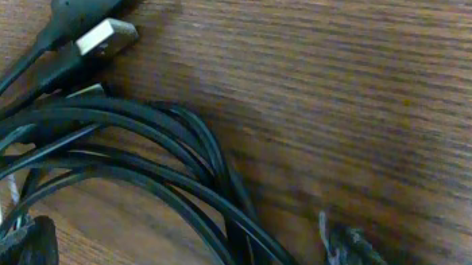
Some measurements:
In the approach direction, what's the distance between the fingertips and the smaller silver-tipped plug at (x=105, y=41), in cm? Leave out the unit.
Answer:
4.1
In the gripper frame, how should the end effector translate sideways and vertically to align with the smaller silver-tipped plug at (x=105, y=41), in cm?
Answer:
left 2.5, then up 3.2
